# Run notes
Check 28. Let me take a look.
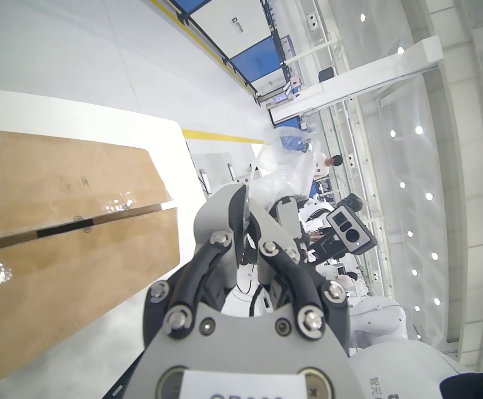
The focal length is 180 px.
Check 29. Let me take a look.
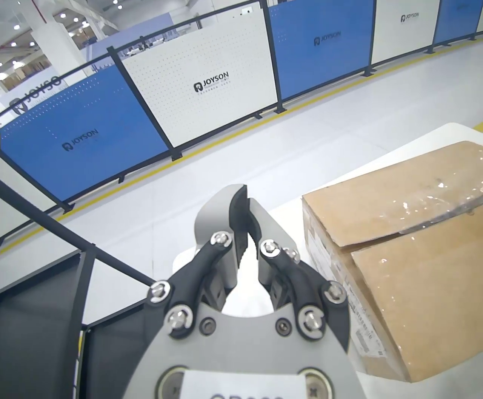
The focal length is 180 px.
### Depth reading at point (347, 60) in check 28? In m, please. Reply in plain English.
That's 4.94 m.

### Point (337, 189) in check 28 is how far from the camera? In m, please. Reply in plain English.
Somewhere near 6.65 m.

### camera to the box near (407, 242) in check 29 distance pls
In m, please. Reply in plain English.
Around 0.18 m.

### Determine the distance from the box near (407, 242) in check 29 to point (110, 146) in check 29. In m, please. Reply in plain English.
That's roughly 2.50 m.

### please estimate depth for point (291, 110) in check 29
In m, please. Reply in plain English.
That's 2.28 m.

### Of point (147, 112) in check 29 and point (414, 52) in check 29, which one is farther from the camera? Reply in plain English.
Point (414, 52) in check 29 is more distant.

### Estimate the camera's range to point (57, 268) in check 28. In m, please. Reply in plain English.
It's about 0.18 m away.

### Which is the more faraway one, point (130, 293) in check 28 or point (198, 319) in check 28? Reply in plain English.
Looks like point (130, 293) in check 28.

